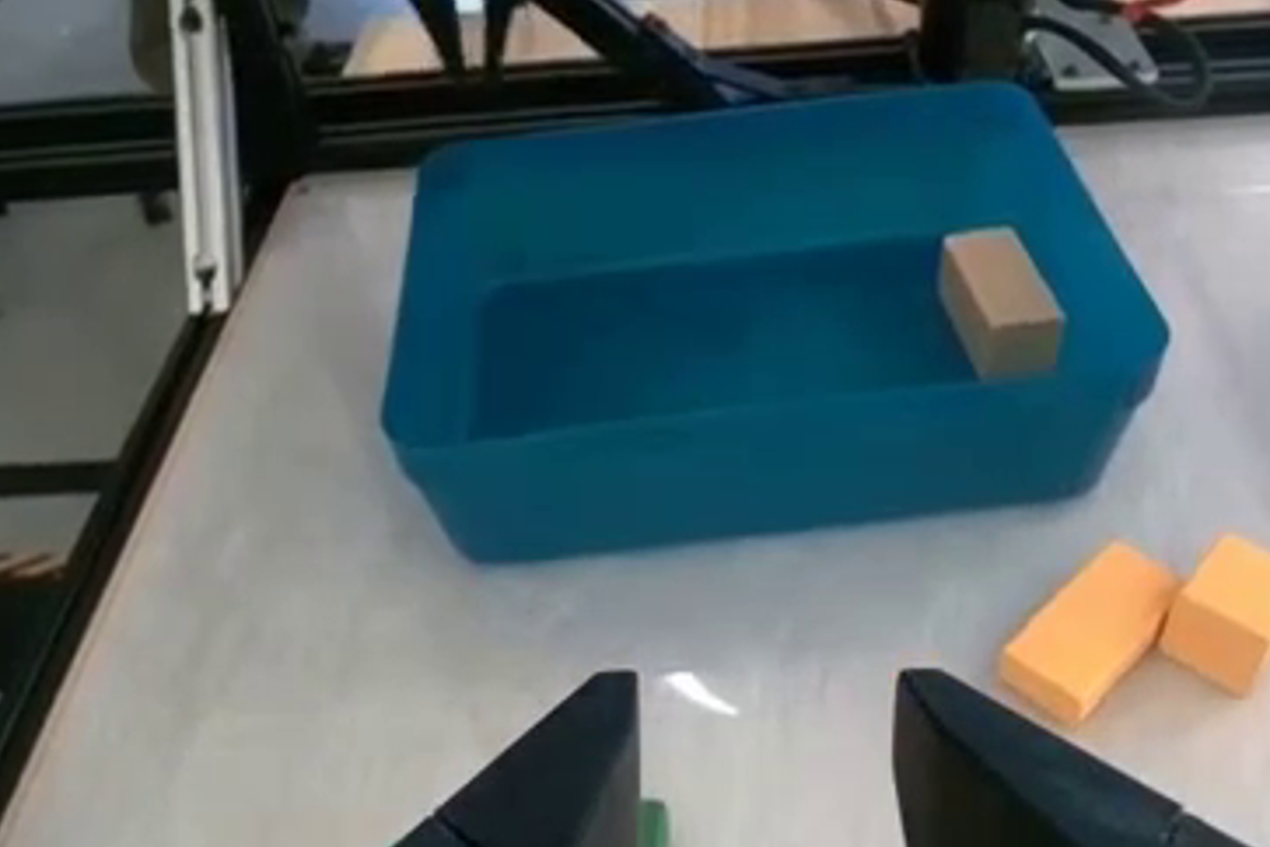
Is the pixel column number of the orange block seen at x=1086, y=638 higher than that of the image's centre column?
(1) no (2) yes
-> (2)
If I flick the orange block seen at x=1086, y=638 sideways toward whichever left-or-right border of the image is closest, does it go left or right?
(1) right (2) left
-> (1)
